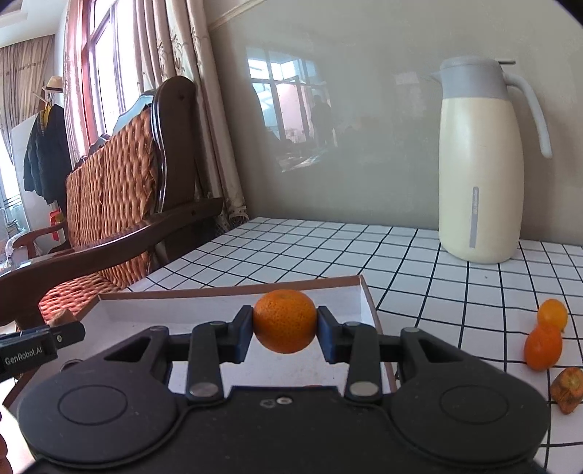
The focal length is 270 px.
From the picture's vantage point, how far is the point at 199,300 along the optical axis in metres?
0.278

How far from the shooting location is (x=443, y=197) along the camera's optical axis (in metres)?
0.325

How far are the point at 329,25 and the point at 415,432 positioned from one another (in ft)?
1.956

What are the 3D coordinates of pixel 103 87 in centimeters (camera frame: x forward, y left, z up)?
(126.2, 121.8, 107.2)

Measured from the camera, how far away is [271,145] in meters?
0.602

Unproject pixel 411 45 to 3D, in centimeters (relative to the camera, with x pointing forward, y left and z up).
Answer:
(33.4, -21.7, 35.2)

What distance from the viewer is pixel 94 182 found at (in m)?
0.923

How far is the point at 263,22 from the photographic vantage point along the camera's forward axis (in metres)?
0.463

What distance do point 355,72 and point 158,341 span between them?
0.524 m

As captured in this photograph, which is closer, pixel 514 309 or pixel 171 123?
pixel 514 309

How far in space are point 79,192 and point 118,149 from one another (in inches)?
32.08

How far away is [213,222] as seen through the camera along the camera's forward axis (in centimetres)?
68.4

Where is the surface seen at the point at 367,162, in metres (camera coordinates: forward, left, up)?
(0.485, -0.156, 0.164)

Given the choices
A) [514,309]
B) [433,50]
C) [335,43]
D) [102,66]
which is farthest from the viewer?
[102,66]

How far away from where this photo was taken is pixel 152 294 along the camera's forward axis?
0.286 m

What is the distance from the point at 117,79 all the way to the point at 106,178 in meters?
0.769

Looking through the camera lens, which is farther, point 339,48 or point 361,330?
point 339,48

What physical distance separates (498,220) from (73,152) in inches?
89.32

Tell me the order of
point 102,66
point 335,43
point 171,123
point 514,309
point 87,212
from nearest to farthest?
point 514,309, point 335,43, point 171,123, point 87,212, point 102,66

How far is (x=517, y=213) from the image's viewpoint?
26.2 cm

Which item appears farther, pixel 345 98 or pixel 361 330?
pixel 345 98

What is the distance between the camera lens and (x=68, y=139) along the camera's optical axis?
1.441 metres

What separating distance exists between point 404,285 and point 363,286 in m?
0.094
